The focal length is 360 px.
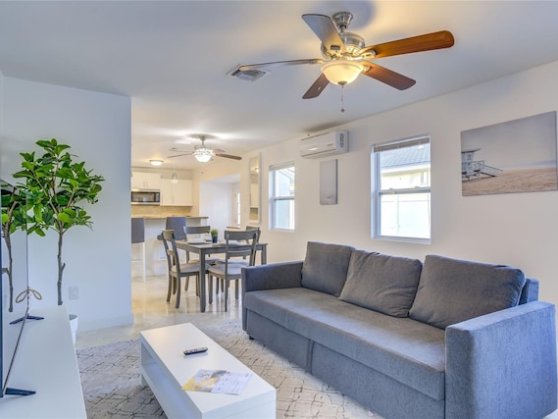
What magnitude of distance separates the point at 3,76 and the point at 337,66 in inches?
118

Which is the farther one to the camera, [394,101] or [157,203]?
[157,203]

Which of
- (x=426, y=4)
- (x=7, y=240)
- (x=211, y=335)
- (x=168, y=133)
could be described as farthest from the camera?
(x=168, y=133)

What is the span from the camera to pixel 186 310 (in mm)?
4168

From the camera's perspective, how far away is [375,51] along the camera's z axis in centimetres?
205

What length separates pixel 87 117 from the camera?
365cm

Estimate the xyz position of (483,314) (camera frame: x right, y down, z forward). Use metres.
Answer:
(1.15, 0.59, 1.96)

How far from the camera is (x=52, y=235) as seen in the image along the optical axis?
3494 mm

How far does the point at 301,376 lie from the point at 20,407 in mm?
1750

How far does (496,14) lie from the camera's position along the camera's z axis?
2.11m

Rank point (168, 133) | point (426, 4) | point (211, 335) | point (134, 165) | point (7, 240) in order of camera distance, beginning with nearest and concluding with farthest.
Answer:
point (426, 4), point (7, 240), point (211, 335), point (168, 133), point (134, 165)

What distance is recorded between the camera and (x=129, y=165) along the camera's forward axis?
3.87m

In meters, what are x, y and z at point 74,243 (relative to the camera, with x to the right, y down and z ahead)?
(-2.01, 0.34, 3.59)

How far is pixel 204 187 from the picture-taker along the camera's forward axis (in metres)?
9.44

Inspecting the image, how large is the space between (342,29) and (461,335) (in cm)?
186

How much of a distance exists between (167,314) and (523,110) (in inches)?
158

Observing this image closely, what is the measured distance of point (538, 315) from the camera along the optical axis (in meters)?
1.82

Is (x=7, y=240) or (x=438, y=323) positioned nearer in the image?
(x=438, y=323)

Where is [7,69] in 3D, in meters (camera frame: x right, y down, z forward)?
(-2.28, -1.18, 3.10)

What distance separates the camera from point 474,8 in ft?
6.74

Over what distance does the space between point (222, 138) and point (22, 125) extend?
287 centimetres

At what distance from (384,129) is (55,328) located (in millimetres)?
3747

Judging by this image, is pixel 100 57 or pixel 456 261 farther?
pixel 100 57
